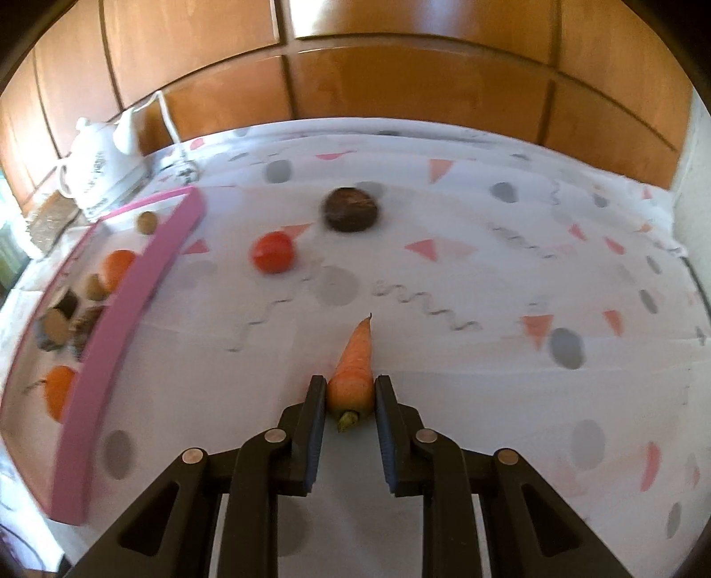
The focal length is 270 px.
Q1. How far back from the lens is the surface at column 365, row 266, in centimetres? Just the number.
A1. 18.1

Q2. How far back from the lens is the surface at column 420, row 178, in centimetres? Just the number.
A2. 23.7

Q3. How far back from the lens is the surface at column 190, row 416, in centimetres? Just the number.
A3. 11.9

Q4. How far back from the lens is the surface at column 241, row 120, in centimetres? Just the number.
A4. 34.6

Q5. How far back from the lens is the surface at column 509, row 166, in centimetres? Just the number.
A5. 26.2

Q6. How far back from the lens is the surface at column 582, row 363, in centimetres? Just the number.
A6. 12.3

